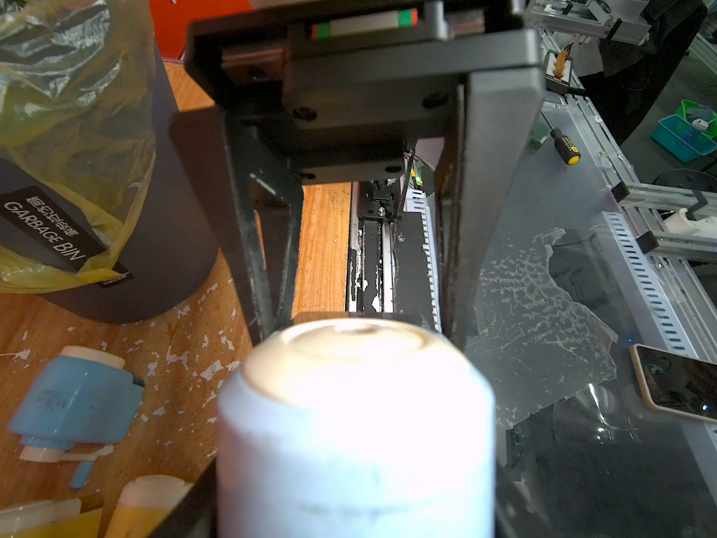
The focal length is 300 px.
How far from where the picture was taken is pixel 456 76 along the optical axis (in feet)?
0.274

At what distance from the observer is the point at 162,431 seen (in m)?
0.305

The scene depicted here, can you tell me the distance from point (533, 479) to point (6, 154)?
485mm

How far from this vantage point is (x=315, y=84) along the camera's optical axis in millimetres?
83

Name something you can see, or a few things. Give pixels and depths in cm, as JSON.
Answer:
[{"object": "garbage bin", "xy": [179, 209], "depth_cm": 28.7}]

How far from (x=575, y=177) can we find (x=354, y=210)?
0.454m

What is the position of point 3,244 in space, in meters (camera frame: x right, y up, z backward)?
(-0.232, 0.015, -0.193)

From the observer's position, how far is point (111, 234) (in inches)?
8.32

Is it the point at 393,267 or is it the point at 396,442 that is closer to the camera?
the point at 396,442

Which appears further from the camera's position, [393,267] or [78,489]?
[393,267]

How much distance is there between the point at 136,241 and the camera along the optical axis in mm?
253

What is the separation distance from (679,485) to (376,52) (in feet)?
1.749

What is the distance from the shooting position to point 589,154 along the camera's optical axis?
0.637 meters

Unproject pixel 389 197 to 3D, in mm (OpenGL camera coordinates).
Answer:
(51, 109, -490)

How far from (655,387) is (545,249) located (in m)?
0.213

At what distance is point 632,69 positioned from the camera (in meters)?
1.152

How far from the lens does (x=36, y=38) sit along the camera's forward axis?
0.133 meters

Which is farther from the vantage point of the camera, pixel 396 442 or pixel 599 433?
pixel 599 433
